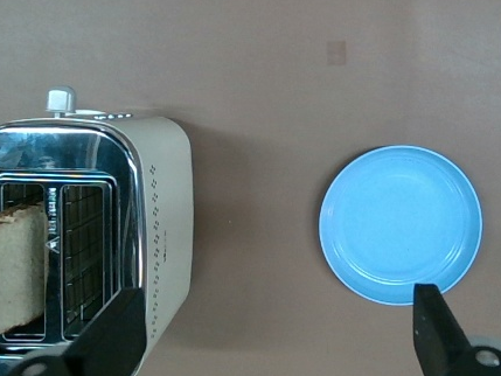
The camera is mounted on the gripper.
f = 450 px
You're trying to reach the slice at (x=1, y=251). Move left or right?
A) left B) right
A)
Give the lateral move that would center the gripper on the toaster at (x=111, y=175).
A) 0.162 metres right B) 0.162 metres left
B)
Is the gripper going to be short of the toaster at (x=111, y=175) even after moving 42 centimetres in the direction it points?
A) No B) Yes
A)
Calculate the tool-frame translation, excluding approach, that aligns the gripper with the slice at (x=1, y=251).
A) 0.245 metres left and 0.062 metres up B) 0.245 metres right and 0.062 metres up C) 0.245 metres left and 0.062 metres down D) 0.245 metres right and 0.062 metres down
C)
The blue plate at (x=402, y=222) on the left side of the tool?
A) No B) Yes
A)
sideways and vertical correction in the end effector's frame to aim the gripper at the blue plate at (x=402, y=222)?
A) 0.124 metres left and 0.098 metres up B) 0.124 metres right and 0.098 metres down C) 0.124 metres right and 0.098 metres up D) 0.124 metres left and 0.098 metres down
B)
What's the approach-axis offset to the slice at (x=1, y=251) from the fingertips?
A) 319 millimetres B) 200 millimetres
B)
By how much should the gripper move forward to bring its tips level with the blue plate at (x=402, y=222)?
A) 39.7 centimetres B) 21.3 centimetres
A)
